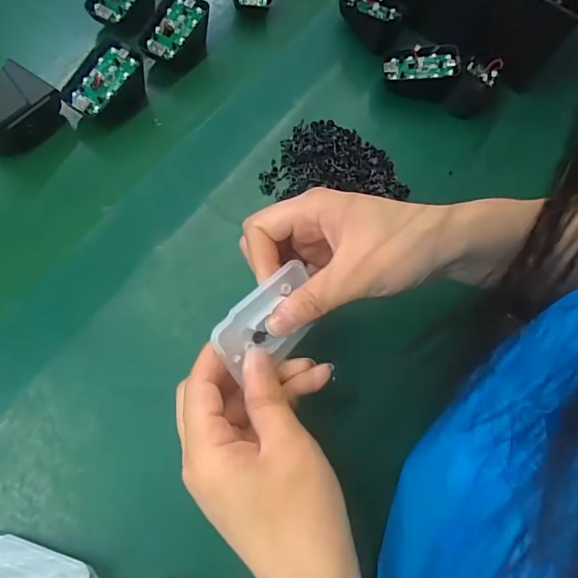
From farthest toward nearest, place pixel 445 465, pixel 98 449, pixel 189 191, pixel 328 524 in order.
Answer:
pixel 189 191
pixel 98 449
pixel 445 465
pixel 328 524

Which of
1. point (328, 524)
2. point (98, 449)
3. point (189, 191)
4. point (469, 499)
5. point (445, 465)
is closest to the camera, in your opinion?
point (328, 524)

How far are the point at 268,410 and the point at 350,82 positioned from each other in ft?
1.200

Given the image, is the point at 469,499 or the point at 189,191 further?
the point at 189,191

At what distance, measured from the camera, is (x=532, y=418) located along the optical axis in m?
0.192

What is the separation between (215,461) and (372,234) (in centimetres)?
13.0

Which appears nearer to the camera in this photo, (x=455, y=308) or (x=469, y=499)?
(x=469, y=499)

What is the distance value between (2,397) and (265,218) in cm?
19.9

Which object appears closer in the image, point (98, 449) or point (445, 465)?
point (445, 465)

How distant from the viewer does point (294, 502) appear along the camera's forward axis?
181 millimetres

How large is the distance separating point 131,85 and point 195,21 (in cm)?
9.3

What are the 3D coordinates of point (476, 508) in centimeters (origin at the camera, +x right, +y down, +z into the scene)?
(8.1, 9.5, 20.0)

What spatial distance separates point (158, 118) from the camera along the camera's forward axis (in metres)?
0.392

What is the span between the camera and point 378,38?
454mm

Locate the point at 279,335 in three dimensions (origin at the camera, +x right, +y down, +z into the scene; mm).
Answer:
(-5, 25, 245)

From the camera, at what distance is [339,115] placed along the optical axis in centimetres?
43.2

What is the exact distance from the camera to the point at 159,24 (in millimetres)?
404

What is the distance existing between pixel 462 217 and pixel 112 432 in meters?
0.242

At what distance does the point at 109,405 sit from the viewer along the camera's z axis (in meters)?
0.285

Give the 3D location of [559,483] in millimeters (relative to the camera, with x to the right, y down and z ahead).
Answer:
(100, 72, 170)

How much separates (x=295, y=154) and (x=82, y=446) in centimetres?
27.4

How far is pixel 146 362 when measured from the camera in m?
0.301

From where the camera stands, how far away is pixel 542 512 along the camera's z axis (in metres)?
0.170
